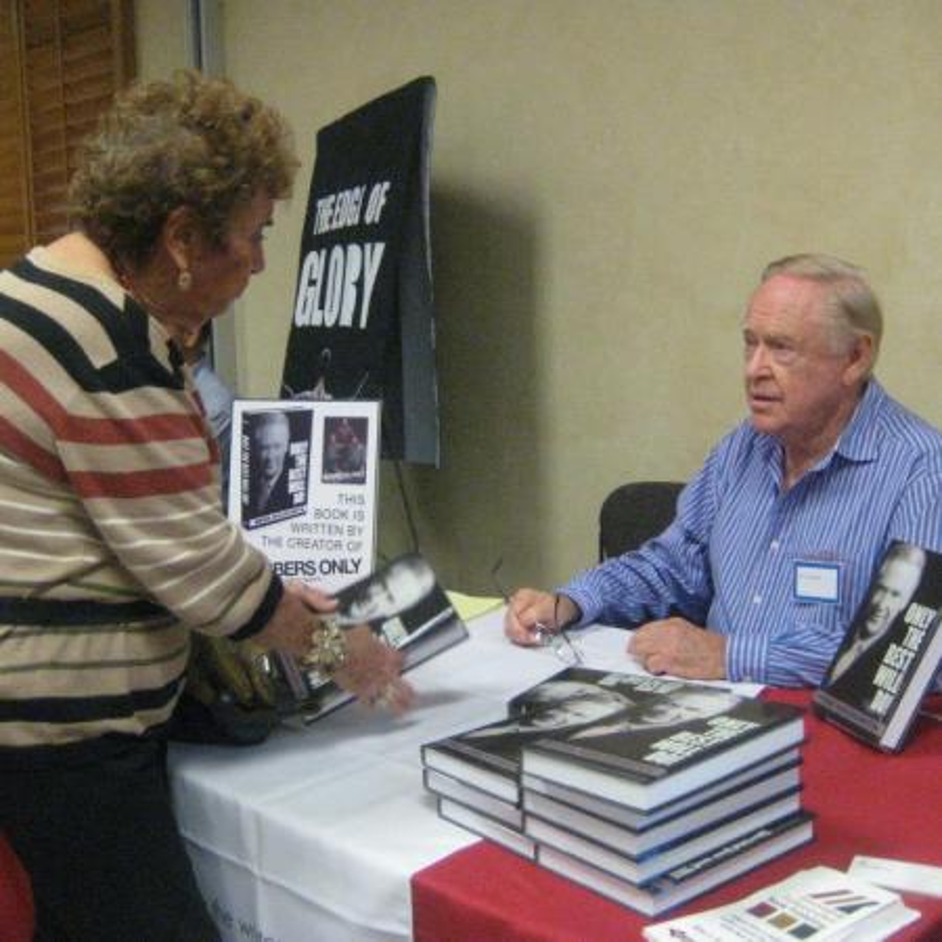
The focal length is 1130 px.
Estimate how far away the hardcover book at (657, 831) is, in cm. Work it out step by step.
Edges: (522, 806), (801, 785)
True size ≈ 26.0 cm
Size in pixels = √((801 - 522)² + (806 - 785)²) = 280 px
Distance from the camera = focal length · true size / size in pixels = 1130 · 26.0 / 280 = 104.9 cm
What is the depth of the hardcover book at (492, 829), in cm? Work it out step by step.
Edges: (436, 805), (536, 851)
True size ≈ 11.6 cm
Size in pixels = √((536 - 436)² + (851 - 805)²) = 110 px
Distance from the camera = focal length · true size / size in pixels = 1130 · 11.6 / 110 = 119.2 cm
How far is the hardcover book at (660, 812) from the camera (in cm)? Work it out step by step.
Edges: (524, 788), (801, 760)
True size ≈ 26.1 cm
Size in pixels = √((801 - 524)² + (788 - 760)²) = 278 px
Distance from the camera = focal length · true size / size in pixels = 1130 · 26.1 / 278 = 106.1 cm
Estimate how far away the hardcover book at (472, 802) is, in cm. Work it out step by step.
Edges: (422, 778), (522, 819)
True size ≈ 11.4 cm
Size in pixels = √((522 - 422)² + (819 - 778)²) = 108 px
Distance from the camera = focal length · true size / size in pixels = 1130 · 11.4 / 108 = 119.3 cm
